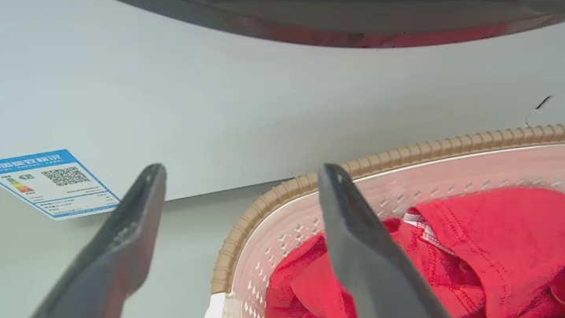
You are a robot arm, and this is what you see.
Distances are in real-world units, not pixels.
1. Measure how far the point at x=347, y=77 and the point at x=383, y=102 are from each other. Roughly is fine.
Roughly 4cm in a straight line.
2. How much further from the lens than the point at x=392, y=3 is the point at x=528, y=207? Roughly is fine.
It's 13cm farther away.
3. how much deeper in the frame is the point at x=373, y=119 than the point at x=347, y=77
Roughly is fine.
5cm farther.
